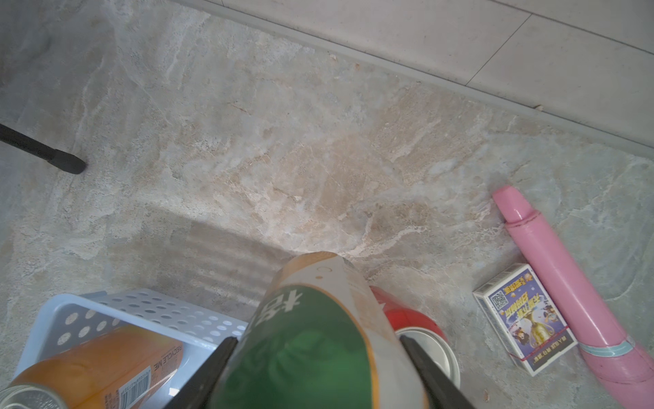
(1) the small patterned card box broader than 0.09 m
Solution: No
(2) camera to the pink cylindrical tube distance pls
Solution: 0.232 m
